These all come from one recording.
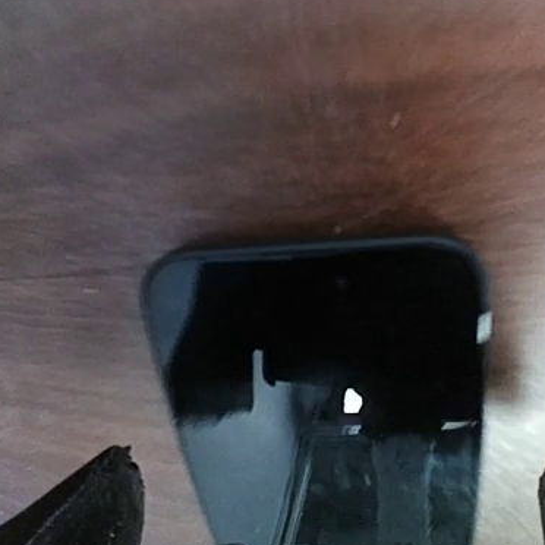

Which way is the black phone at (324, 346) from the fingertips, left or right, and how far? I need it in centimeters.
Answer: 0.4 to the left
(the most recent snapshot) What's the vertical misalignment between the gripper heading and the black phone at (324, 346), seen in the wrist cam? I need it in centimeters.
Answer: 2.1 up
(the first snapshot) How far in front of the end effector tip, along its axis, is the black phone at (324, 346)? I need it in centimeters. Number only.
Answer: 2.1
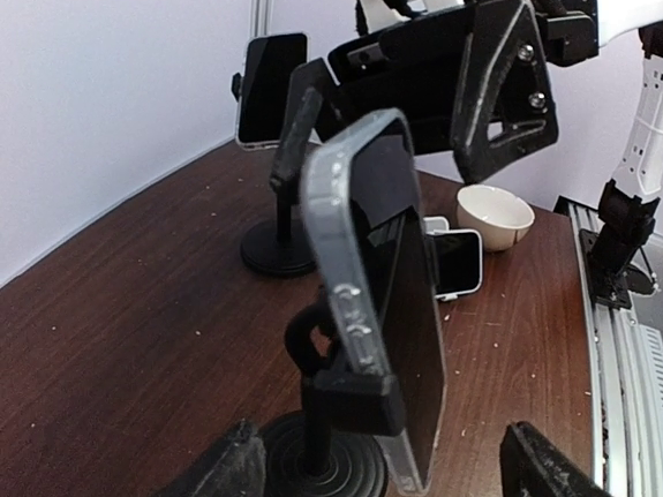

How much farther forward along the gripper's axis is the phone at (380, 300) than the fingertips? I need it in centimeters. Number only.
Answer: 2.2
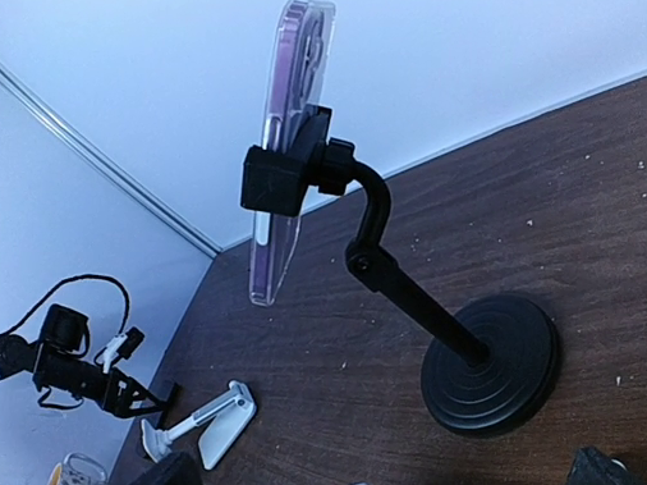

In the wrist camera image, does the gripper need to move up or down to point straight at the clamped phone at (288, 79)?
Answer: up
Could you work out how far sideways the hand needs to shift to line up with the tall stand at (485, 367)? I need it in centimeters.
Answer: 7.4 to the right
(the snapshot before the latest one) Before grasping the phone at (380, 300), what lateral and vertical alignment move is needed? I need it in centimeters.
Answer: 0.1 to the left, 3.2 up
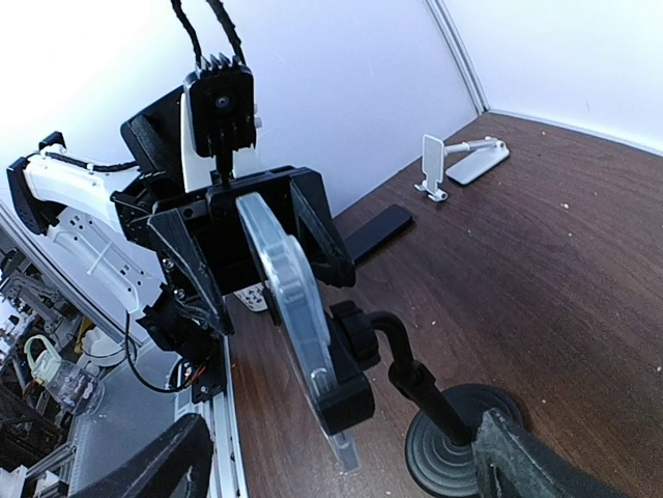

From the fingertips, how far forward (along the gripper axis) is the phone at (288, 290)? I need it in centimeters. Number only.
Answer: 2.7
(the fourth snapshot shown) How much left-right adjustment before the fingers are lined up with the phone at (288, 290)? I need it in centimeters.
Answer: 1.6 to the left
